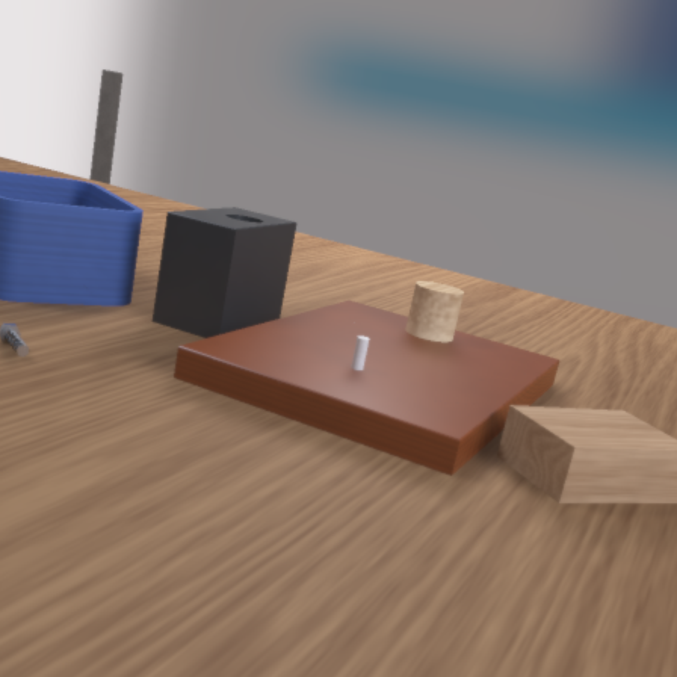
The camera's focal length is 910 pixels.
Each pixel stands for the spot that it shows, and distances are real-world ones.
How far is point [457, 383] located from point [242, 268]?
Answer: 11.6 cm
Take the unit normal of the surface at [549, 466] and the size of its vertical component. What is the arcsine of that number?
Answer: 0 deg
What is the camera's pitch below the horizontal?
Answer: 14 deg
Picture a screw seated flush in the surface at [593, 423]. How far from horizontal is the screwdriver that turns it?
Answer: 90 deg
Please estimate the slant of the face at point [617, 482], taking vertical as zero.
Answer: 0 deg
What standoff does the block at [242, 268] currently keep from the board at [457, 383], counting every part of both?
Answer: 1.8 cm
